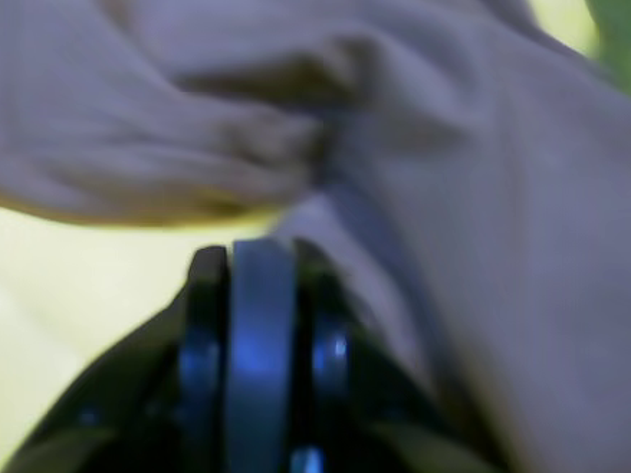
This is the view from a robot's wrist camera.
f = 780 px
Query: quick q: the spot at pixel [40, 176] under 9.5 cm from the cam?
1. Yes 2. No
Result: 2
Query: Looking at this photo, is the spot at pixel [332, 125] or the spot at pixel [592, 43] farther from where the picture was taken?
1. the spot at pixel [332, 125] 2. the spot at pixel [592, 43]
Result: 2
Query: How far is the spot at pixel [279, 52] from where the picture was taken?
1. 23.9 cm 2. 37.3 cm
Result: 1
Query: So how far away from us is the spot at pixel [214, 190] in this picture?
1. 84.8 cm 2. 21.9 cm 3. 43.1 cm 4. 11.2 cm
Result: 2
Query: The spot at pixel [587, 12] is less than 20 cm from camera, true?
1. Yes 2. No
Result: 2
Query: What is the depth value of the spot at pixel [357, 115]?
1. 44.8 cm 2. 25.1 cm 3. 7.9 cm 4. 14.1 cm
Result: 2
